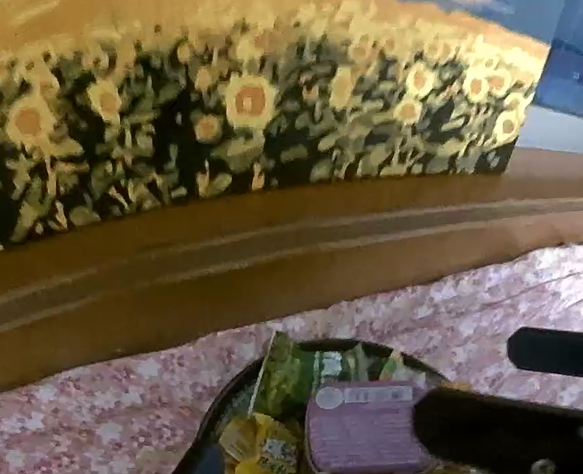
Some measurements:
Estimate how far pixel [489, 1] lies from pixel [470, 359] in the physical scene. (Unit: cm)
Answer:
Estimated: 24.6 centimetres.
what is distance of pixel [470, 359] to the camera
(Unit: cm)
Answer:
Estimated at 25.9 centimetres.
Depth to pixel [489, 1], please. (Unit: cm)
Answer:
About 21.3 centimetres.
